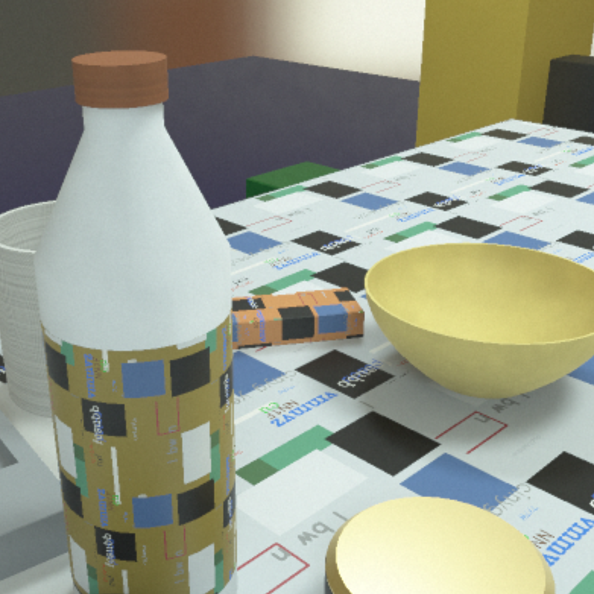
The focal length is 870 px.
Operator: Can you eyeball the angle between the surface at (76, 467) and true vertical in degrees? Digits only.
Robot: 0
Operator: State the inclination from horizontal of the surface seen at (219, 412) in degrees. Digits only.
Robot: 90
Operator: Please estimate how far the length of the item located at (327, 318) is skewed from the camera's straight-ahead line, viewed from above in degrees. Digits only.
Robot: 76
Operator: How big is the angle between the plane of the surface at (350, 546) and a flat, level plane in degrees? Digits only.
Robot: 0
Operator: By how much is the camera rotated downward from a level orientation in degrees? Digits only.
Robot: 24
